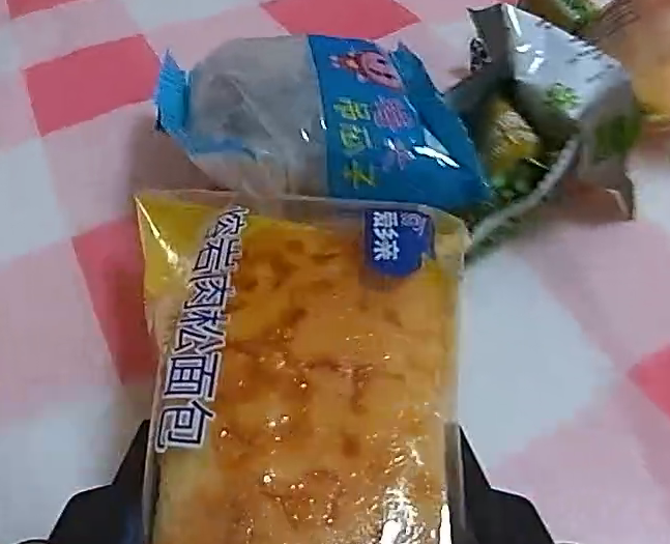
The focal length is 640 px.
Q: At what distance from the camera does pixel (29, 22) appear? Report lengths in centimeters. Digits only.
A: 25.8
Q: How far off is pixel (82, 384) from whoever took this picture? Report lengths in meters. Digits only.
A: 0.138
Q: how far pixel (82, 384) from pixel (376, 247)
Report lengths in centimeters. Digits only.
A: 7.6
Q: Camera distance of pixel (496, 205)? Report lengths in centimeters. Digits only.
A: 15.5
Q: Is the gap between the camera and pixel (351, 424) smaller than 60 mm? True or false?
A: false
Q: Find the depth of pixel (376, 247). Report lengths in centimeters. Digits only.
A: 11.6
